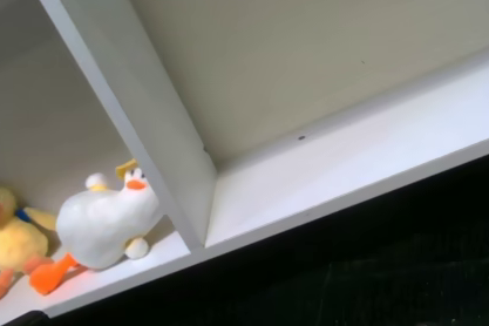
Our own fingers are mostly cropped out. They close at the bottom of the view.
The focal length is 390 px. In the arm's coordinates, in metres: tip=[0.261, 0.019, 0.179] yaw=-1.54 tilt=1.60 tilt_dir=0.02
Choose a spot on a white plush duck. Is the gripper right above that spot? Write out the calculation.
White plush duck: pixel (109, 217)
Going straight down, the gripper lands: below the picture
Gap right in the picture ≈ -0.149 m
Gap up in the picture ≈ 0.227 m
Picture right, in the arm's axes = (cos(yaw), sin(yaw)) = (cos(-1.54), sin(-1.54)) = (0.031, -1.000)
Picture up, in the arm's axes = (-sin(yaw), cos(yaw)) = (1.000, 0.031)
Move = gap right × picture right + gap up × picture up = -0.149 × (0.031, -1.000) + 0.227 × (1.000, 0.031) = (0.222, 0.156) m
Target = tip + move = (0.261, 0.019) + (0.222, 0.156) = (0.483, 0.175) m
Distance to move = √(0.222² + 0.156²) = 0.271 m
Lined up (within 0.02 m)? 0.271 ≥ 0.02, so no
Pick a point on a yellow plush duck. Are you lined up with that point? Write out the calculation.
Yellow plush duck: pixel (12, 240)
Going straight down, the gripper lands: below the picture
Gap right in the picture ≈ -0.312 m
Gap up in the picture ≈ 0.297 m
Picture right, in the arm's axes = (cos(yaw), sin(yaw)) = (cos(-1.54), sin(-1.54)) = (0.031, -1.000)
Picture up, in the arm's axes = (-sin(yaw), cos(yaw)) = (1.000, 0.031)
Move = gap right × picture right + gap up × picture up = -0.312 × (0.031, -1.000) + 0.297 × (1.000, 0.031) = (0.287, 0.321) m
Target = tip + move = (0.261, 0.019) + (0.287, 0.321) = (0.548, 0.340) m
Distance to move = √(0.287² + 0.321²) = 0.431 m
Lined up (within 0.02 m)? 0.431 ≥ 0.02, so no
